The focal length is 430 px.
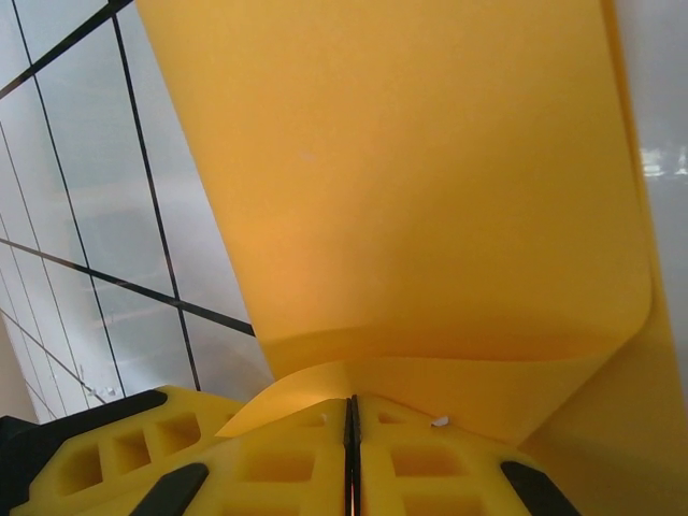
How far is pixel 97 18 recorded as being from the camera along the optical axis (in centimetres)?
14.1

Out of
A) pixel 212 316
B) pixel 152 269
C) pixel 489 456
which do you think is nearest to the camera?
pixel 489 456

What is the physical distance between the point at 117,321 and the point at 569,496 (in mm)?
212

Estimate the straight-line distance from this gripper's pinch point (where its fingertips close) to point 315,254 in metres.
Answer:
0.038

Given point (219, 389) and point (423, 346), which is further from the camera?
point (219, 389)

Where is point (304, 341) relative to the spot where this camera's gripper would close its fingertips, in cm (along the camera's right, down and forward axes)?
(-1.2, -1.3, 2.0)

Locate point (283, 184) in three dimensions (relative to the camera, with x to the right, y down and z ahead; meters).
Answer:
(-0.014, -0.019, 0.102)

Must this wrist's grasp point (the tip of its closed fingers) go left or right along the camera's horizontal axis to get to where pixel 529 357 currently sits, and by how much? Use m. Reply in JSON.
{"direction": "right", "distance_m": 0.030}

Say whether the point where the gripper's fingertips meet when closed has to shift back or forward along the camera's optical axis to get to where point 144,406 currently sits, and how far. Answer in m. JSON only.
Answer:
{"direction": "forward", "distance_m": 0.025}

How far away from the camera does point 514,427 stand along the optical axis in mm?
76

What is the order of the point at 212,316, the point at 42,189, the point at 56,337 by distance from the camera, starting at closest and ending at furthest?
the point at 212,316, the point at 42,189, the point at 56,337

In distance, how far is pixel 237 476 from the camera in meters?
0.061

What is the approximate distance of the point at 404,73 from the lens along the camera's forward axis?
0.074 meters

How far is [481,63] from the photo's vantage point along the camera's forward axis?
6.5 cm

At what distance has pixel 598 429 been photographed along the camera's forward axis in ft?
0.222

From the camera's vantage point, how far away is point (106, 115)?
15.7 cm

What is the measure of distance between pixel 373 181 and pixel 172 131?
0.076 m

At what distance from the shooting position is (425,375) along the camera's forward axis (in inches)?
3.40

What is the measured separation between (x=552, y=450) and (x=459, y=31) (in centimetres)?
7.3

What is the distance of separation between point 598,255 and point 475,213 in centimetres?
2.0

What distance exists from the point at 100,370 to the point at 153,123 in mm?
199

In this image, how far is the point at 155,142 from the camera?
0.137 m

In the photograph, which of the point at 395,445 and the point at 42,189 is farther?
the point at 42,189

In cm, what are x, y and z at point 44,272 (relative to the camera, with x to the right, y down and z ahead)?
(-21.4, 0.7, 30.1)

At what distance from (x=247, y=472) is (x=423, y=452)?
2.9cm

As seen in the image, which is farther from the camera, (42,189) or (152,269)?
(42,189)

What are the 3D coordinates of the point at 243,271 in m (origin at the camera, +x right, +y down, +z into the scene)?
(-0.029, 0.003, 0.123)
